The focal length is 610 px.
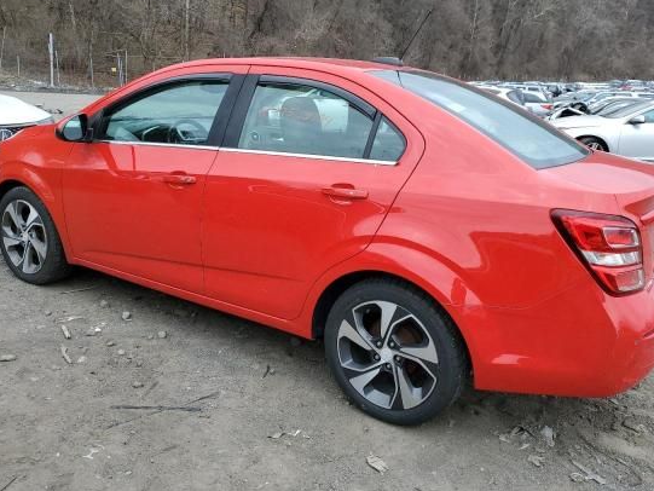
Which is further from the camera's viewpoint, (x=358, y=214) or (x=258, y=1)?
(x=258, y=1)

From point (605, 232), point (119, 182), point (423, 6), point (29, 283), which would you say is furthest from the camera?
point (423, 6)

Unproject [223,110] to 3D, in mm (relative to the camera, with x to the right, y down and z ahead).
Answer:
(-548, -710, 3216)

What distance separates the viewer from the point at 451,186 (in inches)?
99.0

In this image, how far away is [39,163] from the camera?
3.91 metres

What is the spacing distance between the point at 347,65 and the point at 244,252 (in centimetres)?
107

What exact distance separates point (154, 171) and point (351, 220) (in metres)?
1.26

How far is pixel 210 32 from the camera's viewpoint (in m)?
41.7

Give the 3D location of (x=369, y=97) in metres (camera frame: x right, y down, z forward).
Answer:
(0.19, -0.68, 2.81)

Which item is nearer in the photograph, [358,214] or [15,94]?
[358,214]

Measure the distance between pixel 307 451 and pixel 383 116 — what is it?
151cm

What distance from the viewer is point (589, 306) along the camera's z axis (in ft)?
7.58

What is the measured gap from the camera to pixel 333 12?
54281 millimetres

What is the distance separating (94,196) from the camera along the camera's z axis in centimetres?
363

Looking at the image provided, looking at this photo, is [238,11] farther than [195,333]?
Yes

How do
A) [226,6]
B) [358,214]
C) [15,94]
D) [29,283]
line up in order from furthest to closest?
[226,6]
[15,94]
[29,283]
[358,214]

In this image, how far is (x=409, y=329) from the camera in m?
2.74

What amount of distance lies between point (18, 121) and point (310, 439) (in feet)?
16.7

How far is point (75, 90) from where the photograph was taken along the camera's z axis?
24.8m

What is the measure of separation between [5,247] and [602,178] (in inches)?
150

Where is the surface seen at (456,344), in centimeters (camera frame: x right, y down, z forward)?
(54, 41, 257)

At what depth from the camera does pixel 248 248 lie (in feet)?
10.0

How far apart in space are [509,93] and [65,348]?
16418 millimetres
